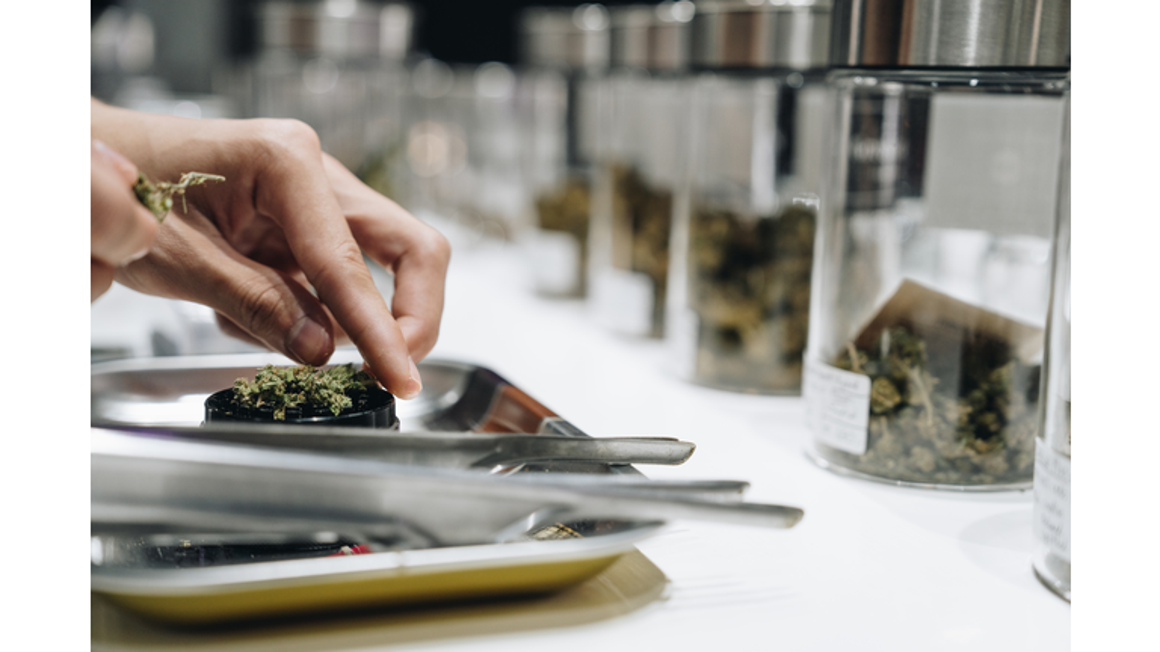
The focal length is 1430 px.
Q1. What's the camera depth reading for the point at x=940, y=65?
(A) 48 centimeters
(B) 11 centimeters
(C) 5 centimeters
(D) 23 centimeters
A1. (A) 48 centimeters

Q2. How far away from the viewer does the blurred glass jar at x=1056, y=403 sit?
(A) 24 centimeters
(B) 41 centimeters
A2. (B) 41 centimeters

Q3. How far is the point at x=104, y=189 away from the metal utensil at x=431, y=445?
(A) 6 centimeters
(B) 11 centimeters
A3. (B) 11 centimeters

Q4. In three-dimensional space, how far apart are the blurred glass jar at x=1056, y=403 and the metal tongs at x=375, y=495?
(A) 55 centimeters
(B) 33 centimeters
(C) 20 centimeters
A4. (C) 20 centimeters

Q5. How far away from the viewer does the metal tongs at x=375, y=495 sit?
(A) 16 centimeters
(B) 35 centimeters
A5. (B) 35 centimeters

